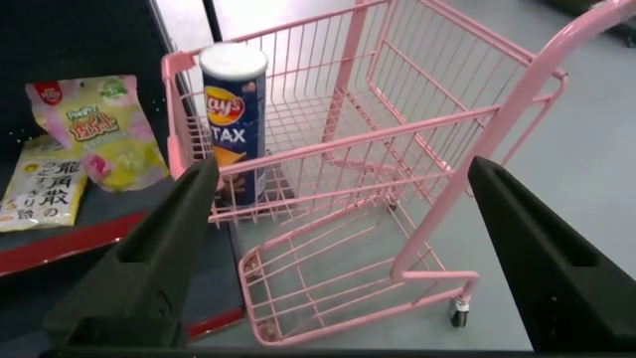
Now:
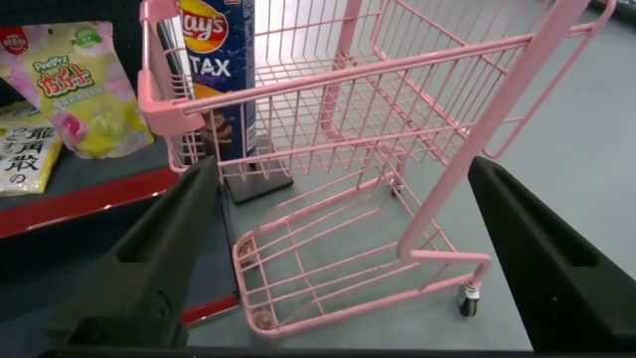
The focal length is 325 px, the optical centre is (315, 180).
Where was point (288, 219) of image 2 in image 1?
[290, 235]
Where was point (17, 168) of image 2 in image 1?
[50, 202]
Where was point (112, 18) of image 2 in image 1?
[136, 71]
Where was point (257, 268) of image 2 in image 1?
[262, 282]
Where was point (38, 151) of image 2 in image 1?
[67, 186]
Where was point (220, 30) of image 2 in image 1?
[237, 108]
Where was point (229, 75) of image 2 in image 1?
[244, 141]
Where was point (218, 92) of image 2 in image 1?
[234, 155]
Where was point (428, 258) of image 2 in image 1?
[419, 278]
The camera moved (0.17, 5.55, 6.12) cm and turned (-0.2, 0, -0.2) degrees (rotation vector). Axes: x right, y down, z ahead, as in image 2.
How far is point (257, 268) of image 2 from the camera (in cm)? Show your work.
Match in image 1: (262, 282)
Lens distortion: small
Corrected for the turn = (262, 282) rotated by (0.2, 0, 0.2) degrees = (262, 281)
Shift in y = 281 - 268 = 13 px
Pixels from centre = 281 - 180 = 101 px
Depth = (focal length · move down - pixels from centre · move ahead) / shift = (325 · 5.55 - 101 · 6.12) / 13 = (1803.75 - 618.12) / 13 = 1185.63 / 13 = 91.2 cm
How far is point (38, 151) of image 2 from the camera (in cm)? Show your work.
Match in image 1: (67, 186)
Lens distortion: small
Corrected for the turn = (67, 186) rotated by (0.2, 0, 0.2) degrees = (67, 184)
Shift in y = 184 - 151 = 33 px
Pixels from centre = 184 - 180 = 4 px
Depth = (focal length · move down - pixels from centre · move ahead) / shift = (325 · 5.55 - 4 · 6.12) / 33 = (1803.75 - 24.48) / 33 = 1779.27 / 33 = 53.9 cm
